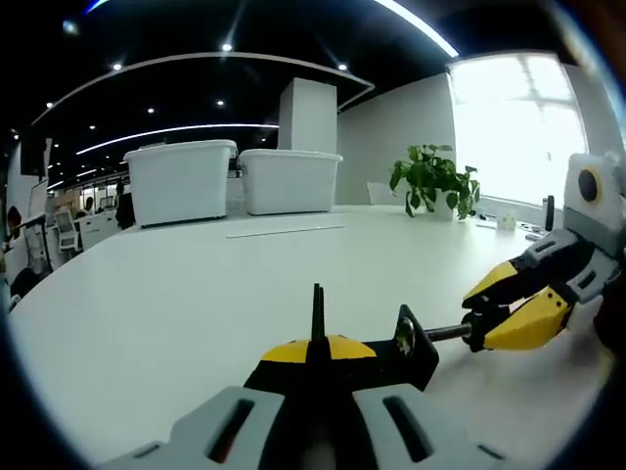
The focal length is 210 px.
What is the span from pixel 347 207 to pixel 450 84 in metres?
2.413

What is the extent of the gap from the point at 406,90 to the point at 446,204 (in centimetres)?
277.1

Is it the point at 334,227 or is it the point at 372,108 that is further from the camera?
the point at 372,108

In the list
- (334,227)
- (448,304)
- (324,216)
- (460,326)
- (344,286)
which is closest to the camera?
(460,326)

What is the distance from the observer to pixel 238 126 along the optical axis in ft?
14.124

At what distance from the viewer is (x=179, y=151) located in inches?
20.11

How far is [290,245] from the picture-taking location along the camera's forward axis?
1.226ft

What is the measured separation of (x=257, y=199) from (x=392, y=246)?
0.523 meters

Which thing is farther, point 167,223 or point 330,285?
point 167,223

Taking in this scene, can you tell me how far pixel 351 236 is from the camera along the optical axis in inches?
17.46

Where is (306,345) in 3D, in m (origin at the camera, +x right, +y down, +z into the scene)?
(-0.006, 0.051, 0.089)

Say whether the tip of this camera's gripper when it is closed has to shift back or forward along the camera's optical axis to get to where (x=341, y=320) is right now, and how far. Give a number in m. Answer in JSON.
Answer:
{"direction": "forward", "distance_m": 0.034}

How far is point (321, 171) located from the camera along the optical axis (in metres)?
0.778

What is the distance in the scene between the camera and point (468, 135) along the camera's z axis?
5.686 ft

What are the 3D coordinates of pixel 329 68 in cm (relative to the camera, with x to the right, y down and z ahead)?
(13.6, -247.1, 223.1)

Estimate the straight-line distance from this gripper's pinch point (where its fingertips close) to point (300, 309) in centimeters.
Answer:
5.3

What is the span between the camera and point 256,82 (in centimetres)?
270.1

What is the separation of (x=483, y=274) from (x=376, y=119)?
11.677 feet

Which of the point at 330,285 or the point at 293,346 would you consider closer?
the point at 293,346

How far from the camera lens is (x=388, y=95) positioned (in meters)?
2.647

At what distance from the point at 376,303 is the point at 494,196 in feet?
7.805

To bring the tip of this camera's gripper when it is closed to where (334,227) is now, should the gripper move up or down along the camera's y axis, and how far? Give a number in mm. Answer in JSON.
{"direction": "up", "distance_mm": 78}

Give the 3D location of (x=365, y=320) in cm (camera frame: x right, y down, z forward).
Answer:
(3.8, 6.8, 15.8)

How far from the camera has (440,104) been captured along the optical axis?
1.908m

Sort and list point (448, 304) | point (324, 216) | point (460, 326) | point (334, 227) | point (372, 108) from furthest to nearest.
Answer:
point (372, 108) > point (324, 216) > point (334, 227) > point (448, 304) > point (460, 326)

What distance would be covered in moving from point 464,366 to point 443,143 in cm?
275.5

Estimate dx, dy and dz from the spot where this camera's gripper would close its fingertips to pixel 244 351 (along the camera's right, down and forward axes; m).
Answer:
(-0.049, 0.026, -0.007)
